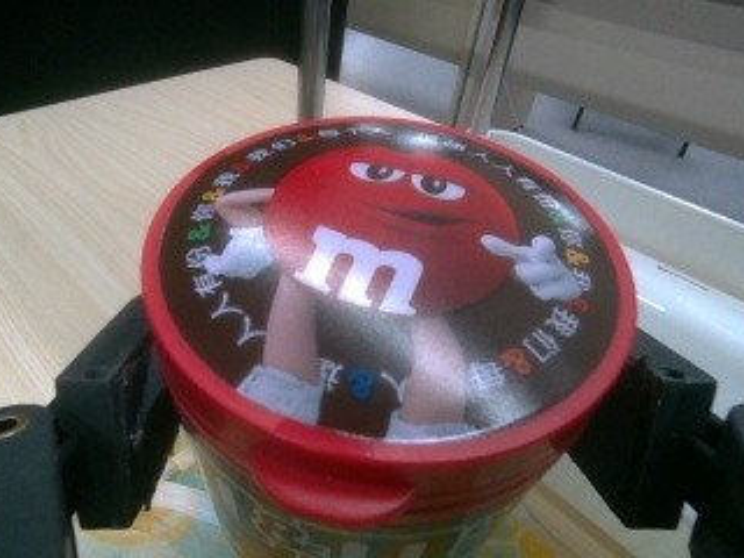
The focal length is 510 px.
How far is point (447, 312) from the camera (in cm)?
6.3
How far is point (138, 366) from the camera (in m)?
0.07
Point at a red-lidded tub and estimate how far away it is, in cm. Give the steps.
Location: (389, 284)
Edge pixels: (156, 338), (631, 338)
Size in pixels = 631 - 156 = 475 px
True size ≈ 5.8 cm
Depth = focal length * true size / size in pixels = 510 * 5.8 / 475 = 6.2 cm
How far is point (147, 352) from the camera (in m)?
0.08
